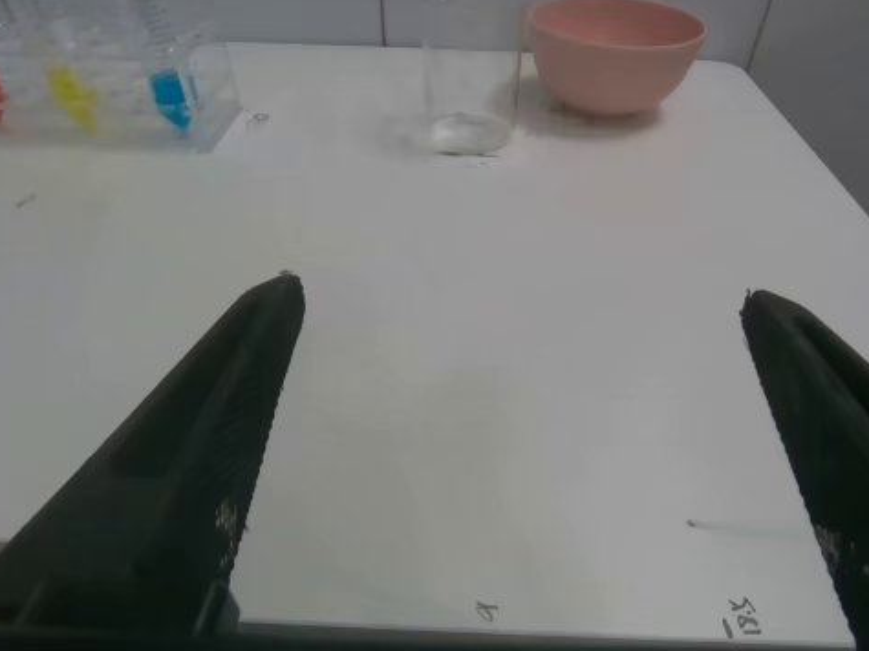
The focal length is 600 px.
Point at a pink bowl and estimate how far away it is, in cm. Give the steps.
Pixel: (610, 63)
Opposite edges: (535, 55), (694, 55)
Size in the image = 694 - 535 = 159 px
True size ~ 12.5 cm
Depth = focal length * true size / size in the image = 600 * 12.5 / 159 = 47.2 cm
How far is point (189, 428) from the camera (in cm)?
8.3
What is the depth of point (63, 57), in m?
0.429
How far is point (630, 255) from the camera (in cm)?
37.4
